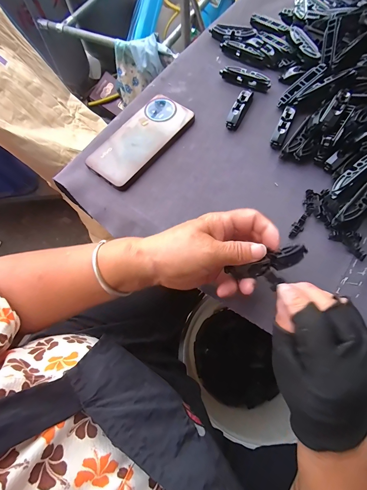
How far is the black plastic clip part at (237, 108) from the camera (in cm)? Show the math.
Edges: (250, 90), (229, 130)
Real span parallel to the image plane ≈ 6.7 cm
Span in the image = √((250 − 229)² + (130 − 90)²) = 45 px
Focal length ≈ 260 px
Depth = focal length × real span ÷ span in the image = 260 × 6.7 ÷ 45 = 38.7 cm
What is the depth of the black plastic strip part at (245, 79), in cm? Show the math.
Edges: (219, 70), (270, 87)
Real span parallel to the image plane ≈ 8.5 cm
Span in the image = √((270 − 219)² + (87 − 70)²) = 54 px
Depth = focal length × real span ÷ span in the image = 260 × 8.5 ÷ 54 = 40.9 cm
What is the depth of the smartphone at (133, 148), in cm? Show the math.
Edges: (103, 178), (179, 104)
Real span parallel to the image plane ≈ 15.6 cm
Span in the image = √((179 − 103)² + (178 − 104)²) = 106 px
Depth = focal length × real span ÷ span in the image = 260 × 15.6 ÷ 106 = 38.3 cm
